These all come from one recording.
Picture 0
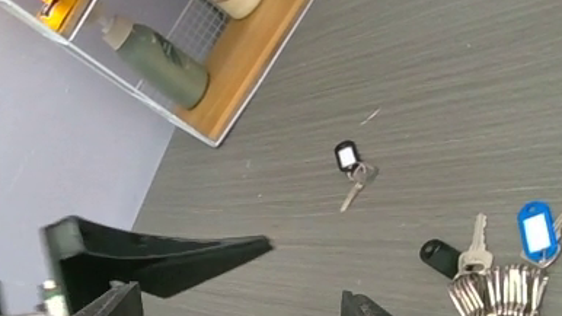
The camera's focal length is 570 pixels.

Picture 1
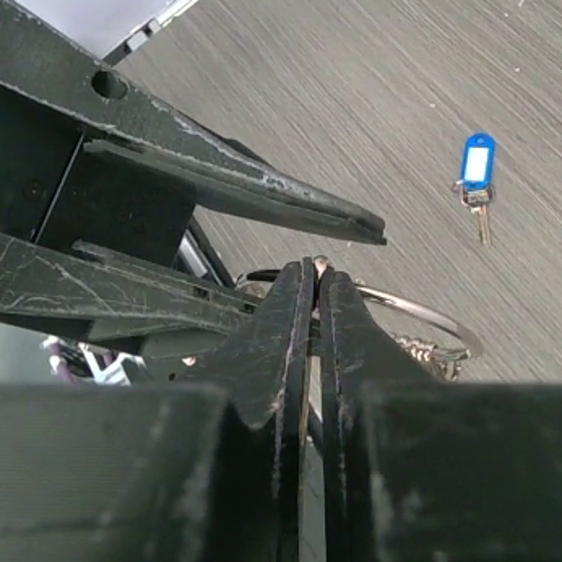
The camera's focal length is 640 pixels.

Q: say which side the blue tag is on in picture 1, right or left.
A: right
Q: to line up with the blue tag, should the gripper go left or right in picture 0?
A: right
